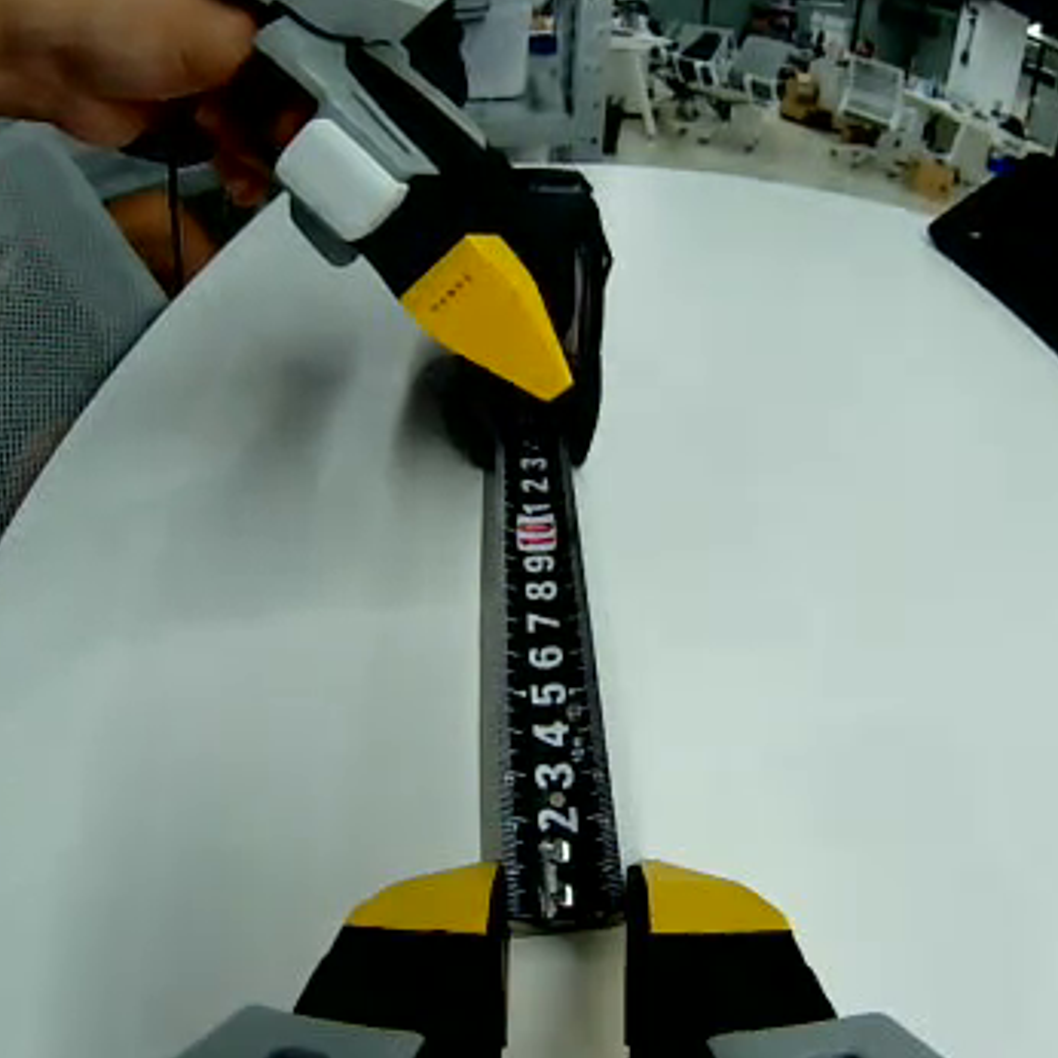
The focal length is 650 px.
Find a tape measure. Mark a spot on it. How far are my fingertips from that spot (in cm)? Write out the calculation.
Where the fingertips would meet: pixel (588, 843), depth ≈ 12.5 cm
Tape measure: pixel (558, 854), depth ≈ 11.3 cm
Ahead = object depth - fingertip depth = 11.3 - 12.5 = -1.2 cm
Right of the fingertips ≈ -0.6 cm
Down from the fingertips ≈ -0.4 cm
Distance = √(ahead² + right² + down²) = √((-1.2)² + (-0.6)² + (-0.4)²) = 1.4 cm
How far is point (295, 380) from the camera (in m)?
0.25
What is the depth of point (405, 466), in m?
0.21
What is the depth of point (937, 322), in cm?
33.1
